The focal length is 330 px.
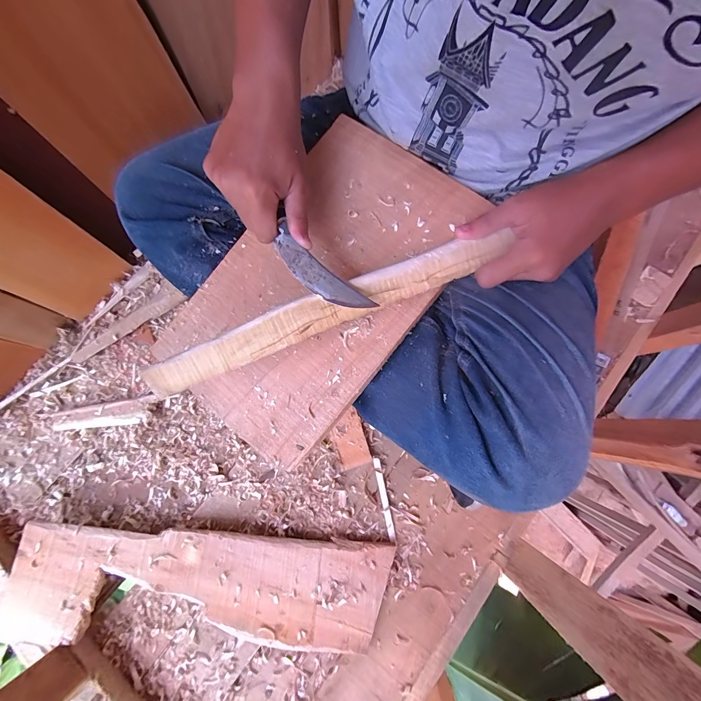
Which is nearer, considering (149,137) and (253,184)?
(253,184)

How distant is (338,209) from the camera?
336mm

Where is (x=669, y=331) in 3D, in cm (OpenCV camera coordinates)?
(46.1, -2.7, 47.4)

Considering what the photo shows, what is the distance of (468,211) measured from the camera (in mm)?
314

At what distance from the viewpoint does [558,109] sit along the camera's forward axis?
0.226 metres

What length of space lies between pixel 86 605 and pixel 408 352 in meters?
0.487

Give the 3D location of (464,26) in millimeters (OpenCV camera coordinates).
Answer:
(72, -204, 206)

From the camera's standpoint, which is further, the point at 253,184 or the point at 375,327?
the point at 375,327

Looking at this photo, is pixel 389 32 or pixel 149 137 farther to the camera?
pixel 149 137

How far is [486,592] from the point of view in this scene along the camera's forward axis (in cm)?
42.4

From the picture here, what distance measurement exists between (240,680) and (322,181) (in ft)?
1.975

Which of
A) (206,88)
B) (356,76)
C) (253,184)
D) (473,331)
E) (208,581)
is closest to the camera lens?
(253,184)

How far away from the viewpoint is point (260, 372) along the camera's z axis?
1.052ft

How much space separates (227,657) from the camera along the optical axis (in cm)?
41.3

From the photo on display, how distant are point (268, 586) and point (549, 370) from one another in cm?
41.2

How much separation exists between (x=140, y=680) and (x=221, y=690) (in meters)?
0.101

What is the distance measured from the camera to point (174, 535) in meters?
0.418

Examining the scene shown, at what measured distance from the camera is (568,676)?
631mm

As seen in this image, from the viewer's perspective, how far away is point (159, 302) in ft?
1.654

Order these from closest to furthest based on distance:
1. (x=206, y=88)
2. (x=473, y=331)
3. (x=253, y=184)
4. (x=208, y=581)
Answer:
1. (x=253, y=184)
2. (x=473, y=331)
3. (x=208, y=581)
4. (x=206, y=88)

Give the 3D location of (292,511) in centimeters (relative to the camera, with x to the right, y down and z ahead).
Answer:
(-8.0, 22.3, 45.3)

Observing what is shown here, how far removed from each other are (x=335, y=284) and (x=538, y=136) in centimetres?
21.4

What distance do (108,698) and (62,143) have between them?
63.3cm
